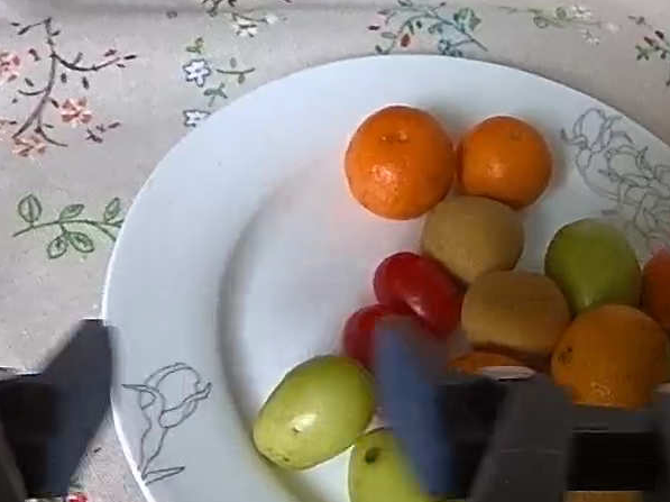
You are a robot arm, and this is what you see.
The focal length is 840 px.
Input: On screen, relative to the green fruit at pixel (320, 407), is the white plate at pixel (246, 254) up or down?
Output: Up.
Input: Does the green fruit at pixel (320, 407) have a width smaller than 1 centimetre? (Y/N)
Output: N.
